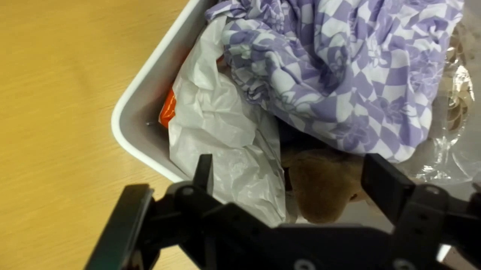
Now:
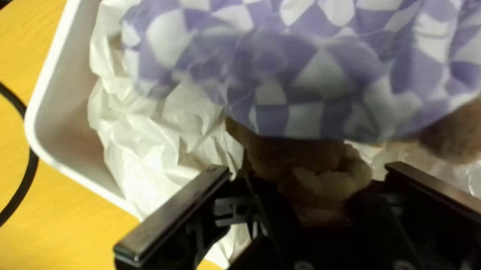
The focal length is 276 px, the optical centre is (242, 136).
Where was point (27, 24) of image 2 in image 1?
out of view
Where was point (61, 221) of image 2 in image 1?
[2, 189]
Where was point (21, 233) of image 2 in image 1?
out of view
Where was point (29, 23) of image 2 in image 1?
out of view
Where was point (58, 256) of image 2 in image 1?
out of view
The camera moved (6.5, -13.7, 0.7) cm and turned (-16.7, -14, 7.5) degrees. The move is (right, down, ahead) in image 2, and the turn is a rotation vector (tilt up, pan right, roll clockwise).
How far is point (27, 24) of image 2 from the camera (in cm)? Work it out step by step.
In image 1: out of view, so can't triangulate
Depth: about 31.3 cm
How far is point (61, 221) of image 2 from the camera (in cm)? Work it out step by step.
In image 1: (2, 189)
Lens distortion: small
Corrected for the turn = (2, 189) rotated by (16.7, 14, -7.5) degrees = (107, 128)
Shift in y = 128 - 221 = -93 px
Pixels from centre = 128 - 136 = -8 px
Depth = (focal length * move down - pixels from centre * move ahead) / shift = (276 * (-13.7) - (-8) * 0.7) / (-93) = (-3781.2 - (-5.6)) / (-93) = -3775.6 / (-93) = 40.6 cm
